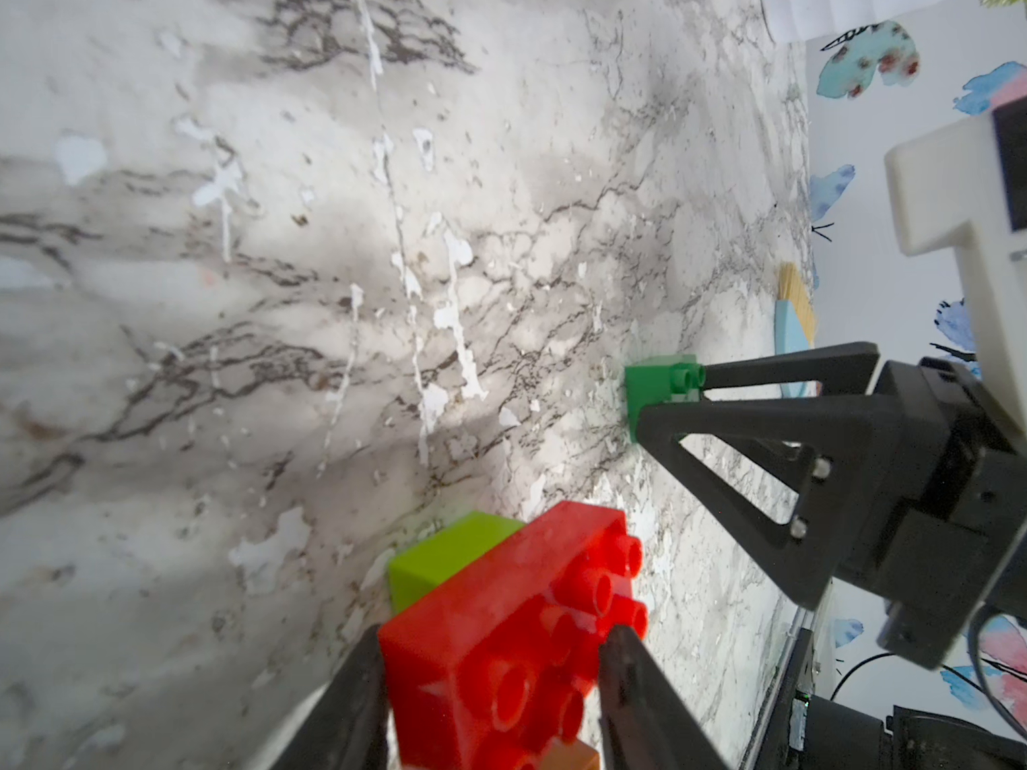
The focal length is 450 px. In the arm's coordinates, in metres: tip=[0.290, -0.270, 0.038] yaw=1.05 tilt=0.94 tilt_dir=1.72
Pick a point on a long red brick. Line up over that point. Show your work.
Long red brick: at (513, 625)
Spot straight below the gripper: (490, 643)
Gap right in the image ≈ -0.011 m (measured parallel to the ground, though from here the point appears right of the landing spot)
Gap up in the image ≈ 0.011 m
Image right, in the arm's axes = (cos(yaw), sin(yaw)) = (cos(1.05), sin(1.05)) = (0.498, 0.867)
Image up, in the arm's axes = (-sin(yaw), cos(yaw)) = (-0.867, 0.498)
Move = gap right × image right + gap up × image up = -0.011 × (0.498, 0.867) + 0.011 × (-0.867, 0.498) = (-0.015, -0.004) m
New position = tip + move = (0.290, -0.270) + (-0.015, -0.004) = (0.275, -0.274) m
Distance to move = √((-0.015)² + (-0.004)²) = 0.016 m
Already lined up (within 0.02 m)? 0.016 < 0.02, so yes
